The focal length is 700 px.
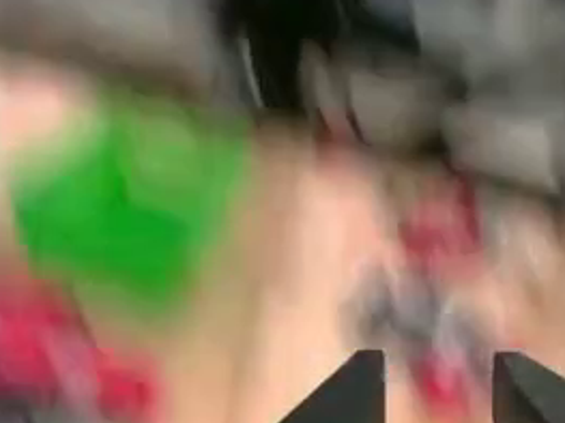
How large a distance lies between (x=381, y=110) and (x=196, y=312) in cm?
38.8

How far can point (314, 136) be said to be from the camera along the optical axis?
2.254 feet

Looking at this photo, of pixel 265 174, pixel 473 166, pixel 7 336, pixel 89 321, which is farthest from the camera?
pixel 473 166

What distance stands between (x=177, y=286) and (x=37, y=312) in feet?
0.281

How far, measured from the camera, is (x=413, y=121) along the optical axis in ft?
2.392

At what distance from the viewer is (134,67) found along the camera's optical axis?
0.707 metres

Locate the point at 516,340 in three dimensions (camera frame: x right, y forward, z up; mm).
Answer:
(163, 463, -89)

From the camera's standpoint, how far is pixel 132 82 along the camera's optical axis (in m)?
0.686

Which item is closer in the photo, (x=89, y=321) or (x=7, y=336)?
(x=7, y=336)

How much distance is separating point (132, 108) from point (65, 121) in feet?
0.222

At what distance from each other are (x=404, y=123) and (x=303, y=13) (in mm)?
152

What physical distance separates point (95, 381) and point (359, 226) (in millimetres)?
269

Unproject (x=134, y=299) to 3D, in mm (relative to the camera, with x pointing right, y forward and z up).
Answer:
(-83, 411, -51)

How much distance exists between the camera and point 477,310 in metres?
0.485

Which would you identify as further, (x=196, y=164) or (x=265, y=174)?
(x=265, y=174)

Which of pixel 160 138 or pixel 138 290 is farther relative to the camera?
pixel 160 138

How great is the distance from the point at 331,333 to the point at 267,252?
8.7 centimetres

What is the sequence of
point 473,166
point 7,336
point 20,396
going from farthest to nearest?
point 473,166 > point 7,336 > point 20,396

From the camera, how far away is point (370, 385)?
0.089m

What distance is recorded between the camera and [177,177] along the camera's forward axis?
1.739 ft

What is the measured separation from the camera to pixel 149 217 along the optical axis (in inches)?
18.76

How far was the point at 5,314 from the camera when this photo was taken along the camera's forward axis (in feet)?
1.196

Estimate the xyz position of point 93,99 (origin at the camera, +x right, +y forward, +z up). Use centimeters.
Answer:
(-15.9, 62.9, 9.4)
